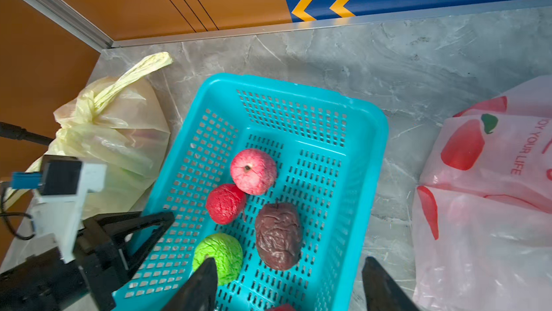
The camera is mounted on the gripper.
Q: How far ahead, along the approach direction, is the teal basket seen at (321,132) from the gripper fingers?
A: 24.6 cm in the pointing direction.
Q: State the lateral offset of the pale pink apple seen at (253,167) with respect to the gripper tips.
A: Close to 5.6 cm to the left.
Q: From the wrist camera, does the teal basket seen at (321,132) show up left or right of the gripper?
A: The answer is right.
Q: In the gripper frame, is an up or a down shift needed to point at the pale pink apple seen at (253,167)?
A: You'd move down.
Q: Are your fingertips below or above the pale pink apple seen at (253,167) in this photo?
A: In the photo, the fingertips are below the pale pink apple seen at (253,167).
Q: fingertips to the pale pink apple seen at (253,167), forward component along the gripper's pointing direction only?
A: 21.1 cm more.
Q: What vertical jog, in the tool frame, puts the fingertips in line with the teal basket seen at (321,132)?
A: You'd move 4.6 cm down.
